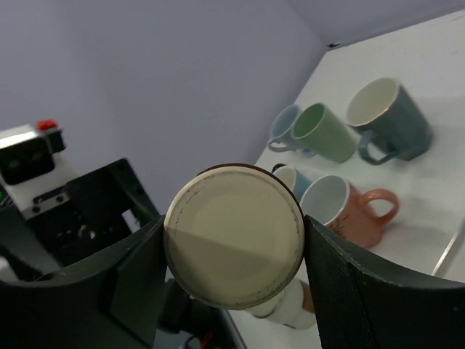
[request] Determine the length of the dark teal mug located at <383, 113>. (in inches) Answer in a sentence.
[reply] Judging from the image, the dark teal mug located at <383, 113> is about 4.9 in long.
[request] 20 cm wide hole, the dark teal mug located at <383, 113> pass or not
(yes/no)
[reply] yes
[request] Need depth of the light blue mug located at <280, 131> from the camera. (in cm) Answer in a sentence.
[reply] The distance between the lens and the light blue mug located at <280, 131> is 62.8 cm.
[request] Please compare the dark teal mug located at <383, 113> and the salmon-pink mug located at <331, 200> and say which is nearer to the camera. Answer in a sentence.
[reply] Measured from the camera, the closer of the dark teal mug located at <383, 113> and the salmon-pink mug located at <331, 200> is the dark teal mug.
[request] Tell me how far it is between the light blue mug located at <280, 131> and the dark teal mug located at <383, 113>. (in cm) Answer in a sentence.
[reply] The estimated distance from the dark teal mug located at <383, 113> to the light blue mug located at <280, 131> is 28.8 cm.
